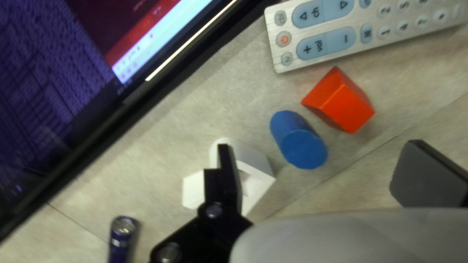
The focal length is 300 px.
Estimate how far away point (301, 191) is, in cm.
31.0
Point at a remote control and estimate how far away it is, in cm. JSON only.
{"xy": [325, 41], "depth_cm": 21.3}
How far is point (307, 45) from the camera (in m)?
0.214
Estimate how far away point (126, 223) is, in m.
0.309
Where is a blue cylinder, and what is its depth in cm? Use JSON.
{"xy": [304, 145], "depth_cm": 23.5}
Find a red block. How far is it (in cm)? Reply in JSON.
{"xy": [339, 101], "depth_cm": 22.7}
